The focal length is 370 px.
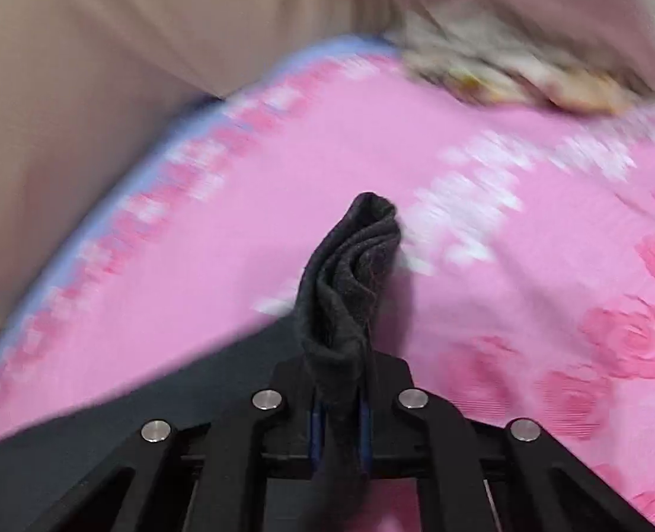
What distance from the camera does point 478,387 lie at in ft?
0.440

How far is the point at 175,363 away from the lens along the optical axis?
221 millimetres

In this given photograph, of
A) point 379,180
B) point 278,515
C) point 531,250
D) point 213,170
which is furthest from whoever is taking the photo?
point 213,170

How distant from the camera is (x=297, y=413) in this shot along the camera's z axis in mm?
80

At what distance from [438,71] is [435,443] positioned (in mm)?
321

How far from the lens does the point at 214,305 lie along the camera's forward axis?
0.234 metres

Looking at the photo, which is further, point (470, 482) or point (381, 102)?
point (381, 102)

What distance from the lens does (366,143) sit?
0.256 m

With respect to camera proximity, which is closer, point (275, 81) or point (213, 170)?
point (213, 170)

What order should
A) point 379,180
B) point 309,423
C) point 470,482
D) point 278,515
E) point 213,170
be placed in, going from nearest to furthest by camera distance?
1. point 470,482
2. point 309,423
3. point 278,515
4. point 379,180
5. point 213,170

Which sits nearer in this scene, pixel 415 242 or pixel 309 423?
pixel 309 423

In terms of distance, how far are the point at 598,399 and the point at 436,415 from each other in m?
0.085

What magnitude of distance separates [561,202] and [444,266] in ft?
0.235

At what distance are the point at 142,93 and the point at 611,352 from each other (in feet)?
1.641

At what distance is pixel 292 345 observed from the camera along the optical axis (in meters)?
0.182

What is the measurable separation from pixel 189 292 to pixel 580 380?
0.246 m

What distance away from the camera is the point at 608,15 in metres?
0.163

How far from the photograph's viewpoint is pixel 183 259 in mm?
284

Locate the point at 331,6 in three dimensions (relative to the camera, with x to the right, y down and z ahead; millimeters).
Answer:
(2, -307, 354)

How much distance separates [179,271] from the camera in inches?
10.97

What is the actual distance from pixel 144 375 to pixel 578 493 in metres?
0.255

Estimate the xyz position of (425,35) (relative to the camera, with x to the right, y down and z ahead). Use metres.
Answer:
(0.099, -0.236, 0.312)

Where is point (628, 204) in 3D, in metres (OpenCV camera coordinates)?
(0.155, -0.029, 0.140)
